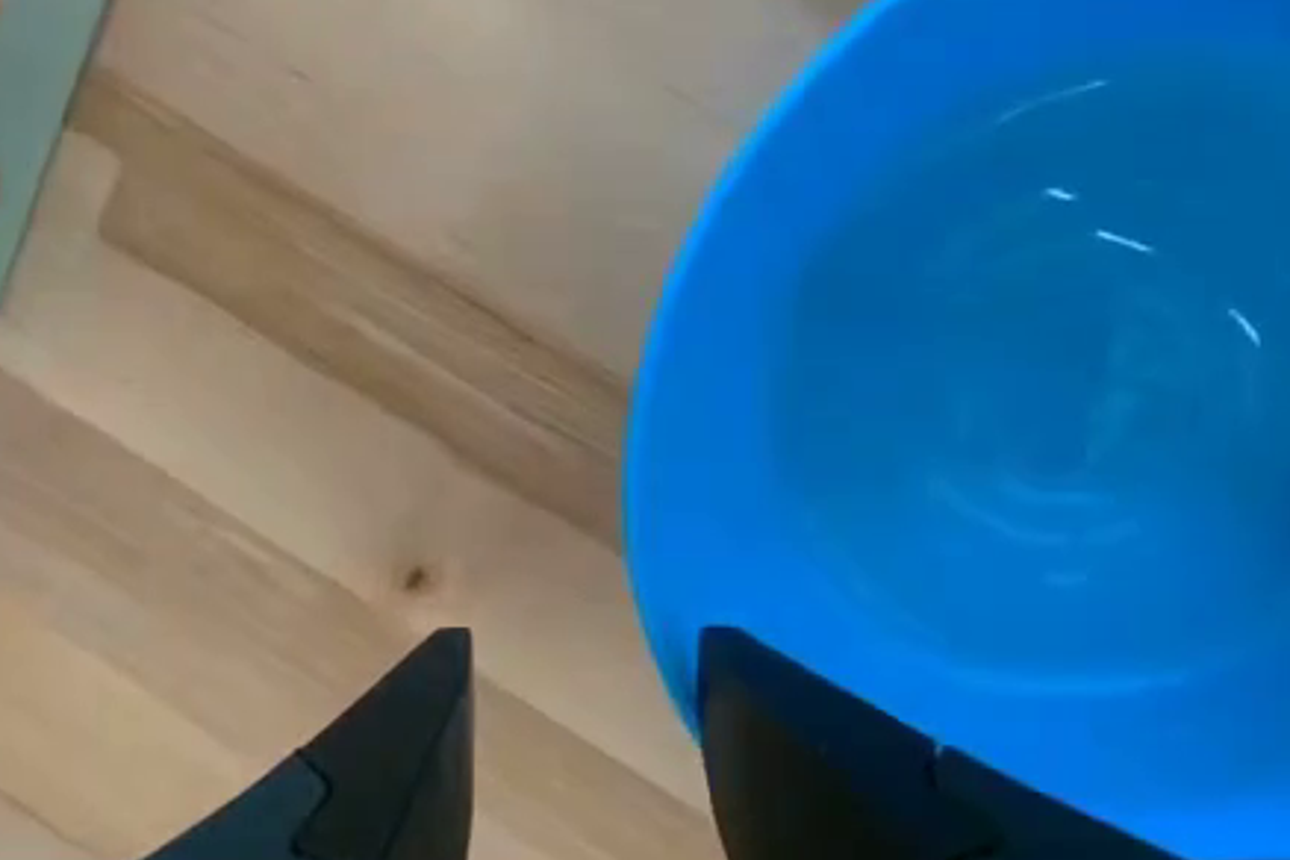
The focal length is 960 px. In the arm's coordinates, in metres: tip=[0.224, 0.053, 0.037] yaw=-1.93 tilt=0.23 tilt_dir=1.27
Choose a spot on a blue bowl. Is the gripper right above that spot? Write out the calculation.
Blue bowl: at (1259, 740)
Spot straight below the gripper: (651, 529)
Gap right in the picture ≈ 0.087 m
Gap up in the picture ≈ -0.020 m
Picture right, in the arm's axes = (cos(yaw), sin(yaw)) = (cos(-1.93), sin(-1.93)) = (-0.352, -0.936)
Picture up, in the arm's axes = (-sin(yaw), cos(yaw)) = (0.936, -0.352)
Move = gap right × picture right + gap up × picture up = 0.087 × (-0.352, -0.936) + (-0.020) × (0.936, -0.352) = (-0.049, -0.074) m
New position = tip + move = (0.224, 0.053) + (-0.049, -0.074) = (0.175, -0.021) m
Length of the move = √((-0.049)² + (-0.074)²) = 0.089 m
Lined up (within 0.02 m)? 0.089 ≥ 0.02, so no
